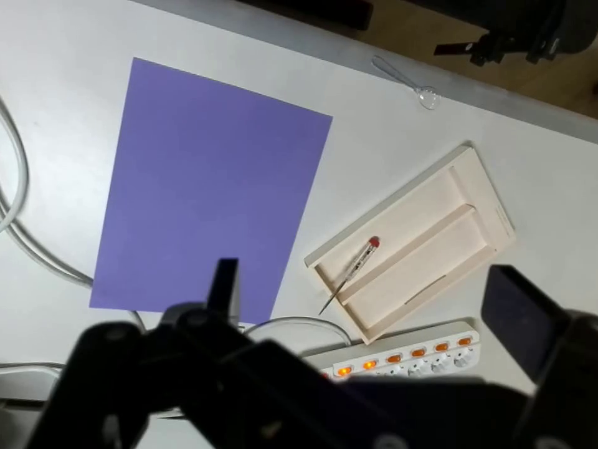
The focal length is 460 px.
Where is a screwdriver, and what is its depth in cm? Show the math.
Position in the image: (372, 245)
Edge pixels: (318, 314), (377, 237)
Size in pixels = √((377 − 318)² + (314 − 237)²) = 97 px
Physical size ≈ 15.0 cm
Depth = focal length × physical size / size in pixels = 460 × 15.0 / 97 = 71.1 cm
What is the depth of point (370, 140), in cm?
63.4
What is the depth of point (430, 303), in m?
0.753
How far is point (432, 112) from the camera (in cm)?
63.7
